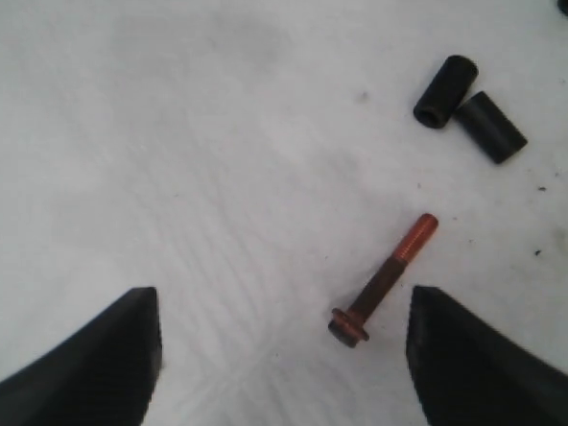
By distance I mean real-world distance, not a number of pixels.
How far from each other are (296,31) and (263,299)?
0.470 feet

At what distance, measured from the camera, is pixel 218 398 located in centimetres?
22.5

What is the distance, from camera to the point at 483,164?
0.244 meters

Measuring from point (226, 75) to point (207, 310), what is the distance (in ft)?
0.400

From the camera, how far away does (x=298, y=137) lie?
24.5 cm

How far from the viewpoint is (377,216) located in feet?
0.784

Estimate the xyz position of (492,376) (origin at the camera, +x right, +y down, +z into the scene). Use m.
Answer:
(0.034, 0.027, 0.080)

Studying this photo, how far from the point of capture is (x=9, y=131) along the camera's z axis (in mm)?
243

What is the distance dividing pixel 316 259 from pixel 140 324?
0.139 meters

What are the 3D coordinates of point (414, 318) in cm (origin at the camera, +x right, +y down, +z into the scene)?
(3.1, 2.5, 11.6)

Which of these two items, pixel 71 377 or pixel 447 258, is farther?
pixel 447 258

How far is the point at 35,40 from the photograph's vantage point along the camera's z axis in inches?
9.85

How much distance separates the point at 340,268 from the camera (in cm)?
23.5

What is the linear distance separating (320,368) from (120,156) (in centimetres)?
14.4

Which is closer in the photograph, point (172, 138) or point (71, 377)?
point (71, 377)

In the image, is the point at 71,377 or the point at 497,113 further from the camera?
the point at 497,113

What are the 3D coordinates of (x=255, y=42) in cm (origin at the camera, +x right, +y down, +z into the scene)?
(-1.5, -9.2, 25.2)

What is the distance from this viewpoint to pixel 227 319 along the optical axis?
230mm

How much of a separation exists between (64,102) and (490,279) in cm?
23.3

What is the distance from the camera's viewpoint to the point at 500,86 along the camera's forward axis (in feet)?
0.821
